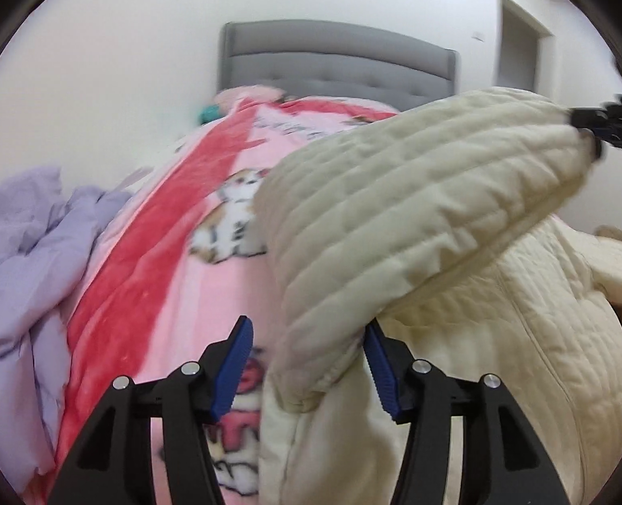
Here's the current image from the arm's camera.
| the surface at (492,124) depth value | 9.0cm |
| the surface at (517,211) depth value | 7.7cm |
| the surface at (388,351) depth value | 8.2cm |
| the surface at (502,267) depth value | 22.2cm |
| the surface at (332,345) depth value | 9.8cm |
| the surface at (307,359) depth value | 10.2cm |
